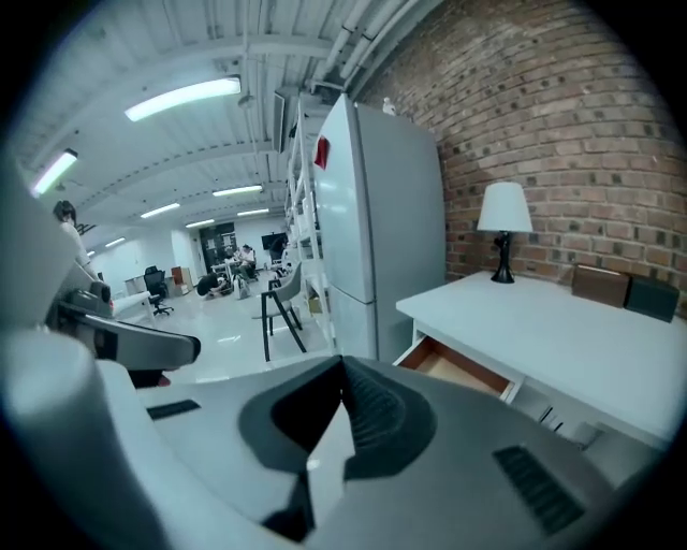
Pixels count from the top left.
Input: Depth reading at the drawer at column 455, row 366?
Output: approx. 16.6in
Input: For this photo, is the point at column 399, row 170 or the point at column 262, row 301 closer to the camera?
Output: the point at column 399, row 170
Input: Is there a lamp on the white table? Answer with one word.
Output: Yes
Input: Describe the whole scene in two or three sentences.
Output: A wide, round view shows a large indoor workspace with a pale floor, long ceiling lights and several people in the background. On the right, a white table with an open drawer holds a lamp and two dark box-like objects, next to a tall fridge. Part of a gripper fills the bottom of the view.
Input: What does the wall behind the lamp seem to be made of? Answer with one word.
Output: Brick
